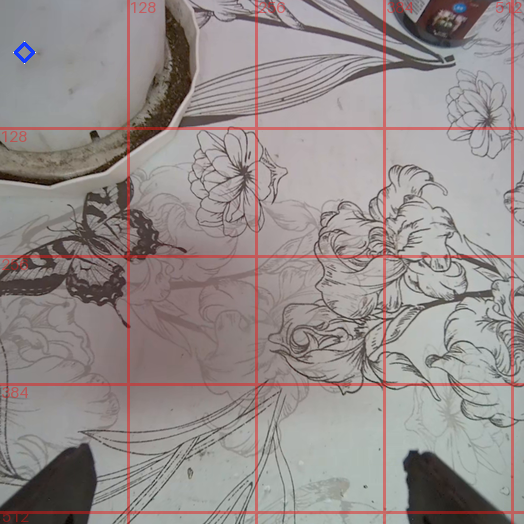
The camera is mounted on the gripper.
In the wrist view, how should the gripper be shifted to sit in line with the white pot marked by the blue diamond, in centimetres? left by 8.5, then up by 9.6
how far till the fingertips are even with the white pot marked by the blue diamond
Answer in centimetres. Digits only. 9.0
